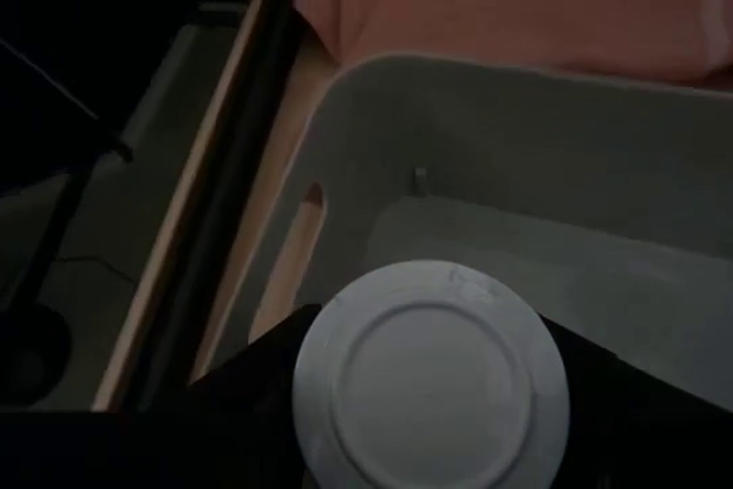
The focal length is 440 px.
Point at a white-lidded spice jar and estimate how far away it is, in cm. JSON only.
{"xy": [429, 374], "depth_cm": 6.6}
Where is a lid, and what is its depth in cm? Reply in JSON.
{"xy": [321, 409], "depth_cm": 6.7}
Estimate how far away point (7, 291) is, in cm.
120.1
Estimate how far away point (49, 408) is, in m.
1.071
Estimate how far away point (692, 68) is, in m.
0.167
